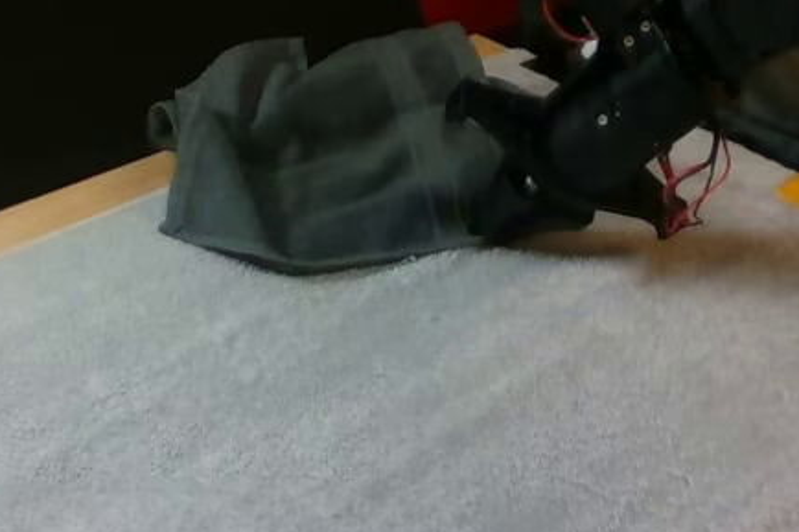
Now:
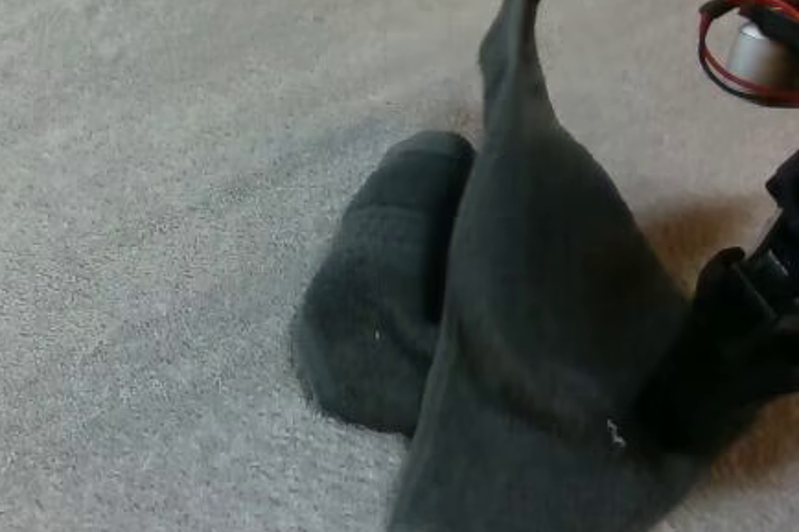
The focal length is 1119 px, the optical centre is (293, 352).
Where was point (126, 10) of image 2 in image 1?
[261, 334]
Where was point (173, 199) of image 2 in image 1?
[319, 509]
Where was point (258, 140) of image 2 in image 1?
[392, 442]
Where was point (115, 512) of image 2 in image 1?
out of view
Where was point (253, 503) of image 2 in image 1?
out of view
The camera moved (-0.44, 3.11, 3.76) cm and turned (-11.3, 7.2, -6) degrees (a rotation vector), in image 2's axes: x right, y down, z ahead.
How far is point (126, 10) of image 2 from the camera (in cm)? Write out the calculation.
Same point in image 1: (261, 334)
Lens distortion: small
Without the rotation = (261, 334) rotated by (11.3, -7.2, 6) degrees = (130, 97)
Shift in y = 97 − 10 = 87 px
Pixels from centre = 97 − 352 = -255 px
Depth = (focal length × move down − pixels from centre × move ahead) ÷ shift = (1119 × 3.11 − (-255) × 3.76) ÷ 87 = (3480.09 − (-958.8)) ÷ 87 = 4438.89 ÷ 87 = 51.0 cm
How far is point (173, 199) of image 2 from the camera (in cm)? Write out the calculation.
Same point in image 1: (319, 509)
Lens distortion: small
Without the rotation = (319, 509) rotated by (11.3, -7.2, 6) degrees = (173, 282)
Shift in y = 282 − 199 = 83 px
Pixels from centre = 282 − 352 = -70 px
Depth = (focal length × move down − pixels from centre × move ahead) ÷ shift = (1119 × 3.11 − (-70) × 3.76) ÷ 83 = (3480.09 − (-263.2)) ÷ 83 = 3743.29 ÷ 83 = 45.1 cm
